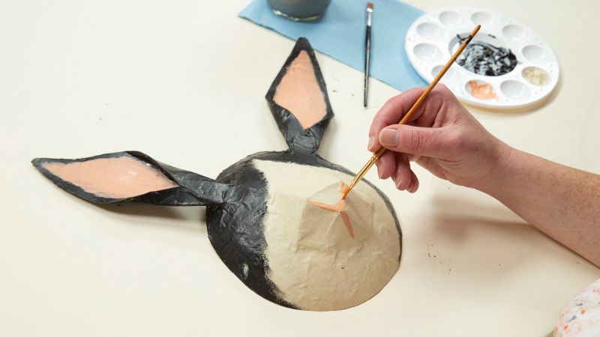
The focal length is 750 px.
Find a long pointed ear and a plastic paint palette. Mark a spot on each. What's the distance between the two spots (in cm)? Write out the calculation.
Long pointed ear: at (132, 180), depth ≈ 67.3 cm
Plastic paint palette: at (494, 33), depth ≈ 90.6 cm
Offset in the image plane ≈ 42.1 cm
Depth offset = 90.6 - 67.3 = 23.3 cm
Distance = sqrt(offset in the image plane^2 + depth offset^2) = sqrt(42.1^2 + 23.3^2) = 48.1 cm
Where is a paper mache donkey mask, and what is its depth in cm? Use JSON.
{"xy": [269, 203], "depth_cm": 65.4}
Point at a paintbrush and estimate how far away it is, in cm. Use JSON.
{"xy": [411, 110], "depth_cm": 65.3}
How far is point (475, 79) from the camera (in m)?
0.840
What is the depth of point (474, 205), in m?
0.732
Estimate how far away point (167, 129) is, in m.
0.763
